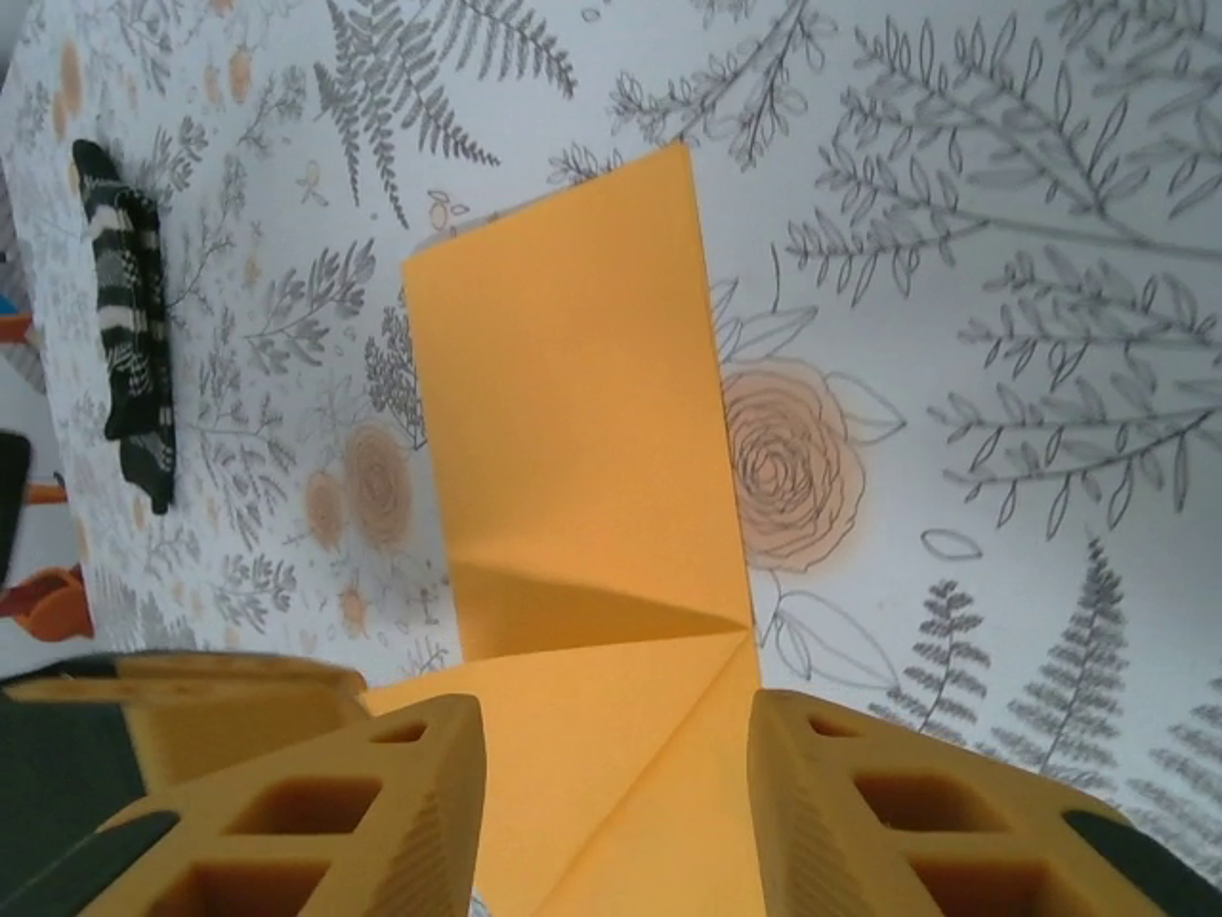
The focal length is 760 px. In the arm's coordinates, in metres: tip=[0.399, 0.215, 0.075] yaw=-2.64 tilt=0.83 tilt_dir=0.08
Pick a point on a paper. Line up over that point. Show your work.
Paper: pixel (575, 423)
Spot straight below the gripper: (848, 610)
Gap right in the picture ≈ -0.069 m
Gap up in the picture ≈ 0.029 m
Picture right, in the arm's axes = (cos(yaw), sin(yaw)) = (cos(-2.64), sin(-2.64)) = (-0.877, -0.481)
Picture up, in the arm's axes = (-sin(yaw), cos(yaw)) = (0.481, -0.877)
Move = gap right × picture right + gap up × picture up = -0.069 × (-0.877, -0.481) + 0.029 × (0.481, -0.877) = (0.074, 0.008) m
New position = tip + move = (0.399, 0.215) + (0.074, 0.008) = (0.473, 0.223) m
Length of the move = √(0.074² + 0.008²) = 0.074 m
Lined up before moving (within 0.02 m)? 0.074 ≥ 0.02, so no
